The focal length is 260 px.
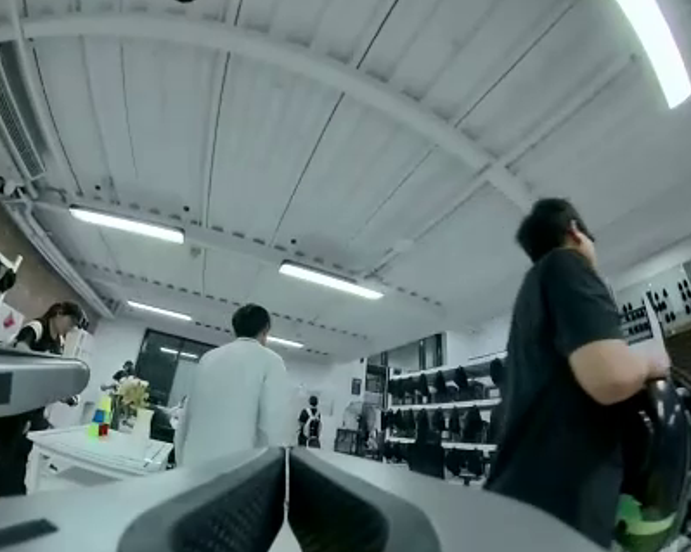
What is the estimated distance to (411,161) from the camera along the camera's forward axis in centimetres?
196.7

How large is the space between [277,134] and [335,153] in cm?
43.7

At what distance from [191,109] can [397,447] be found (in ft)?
13.22

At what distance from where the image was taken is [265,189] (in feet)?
7.27

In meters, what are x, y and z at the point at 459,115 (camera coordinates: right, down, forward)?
(0.772, -1.055, 1.618)

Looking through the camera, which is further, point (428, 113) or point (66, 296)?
point (66, 296)

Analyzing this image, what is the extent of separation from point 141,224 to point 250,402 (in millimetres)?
2074

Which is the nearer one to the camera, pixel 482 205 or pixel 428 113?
pixel 428 113

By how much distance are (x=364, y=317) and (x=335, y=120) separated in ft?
10.76

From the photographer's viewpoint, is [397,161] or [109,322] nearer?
[397,161]

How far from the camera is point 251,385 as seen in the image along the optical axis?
0.94m

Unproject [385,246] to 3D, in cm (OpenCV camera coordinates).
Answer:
(42.5, -31.4, 285.1)

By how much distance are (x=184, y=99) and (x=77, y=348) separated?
4.76 metres

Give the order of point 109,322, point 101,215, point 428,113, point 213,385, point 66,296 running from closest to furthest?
1. point 213,385
2. point 428,113
3. point 101,215
4. point 66,296
5. point 109,322

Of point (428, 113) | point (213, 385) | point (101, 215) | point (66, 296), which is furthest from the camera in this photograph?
point (66, 296)

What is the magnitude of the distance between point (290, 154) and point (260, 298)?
2.67m

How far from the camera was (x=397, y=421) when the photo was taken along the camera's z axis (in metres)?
3.12

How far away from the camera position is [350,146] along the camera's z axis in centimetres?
187.2

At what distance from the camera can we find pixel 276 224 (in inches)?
102.07

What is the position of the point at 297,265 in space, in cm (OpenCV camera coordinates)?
(-47.0, -10.7, 255.0)

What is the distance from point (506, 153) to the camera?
1.76 metres

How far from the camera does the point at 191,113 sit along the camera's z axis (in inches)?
60.93

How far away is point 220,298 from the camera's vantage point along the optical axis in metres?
4.14
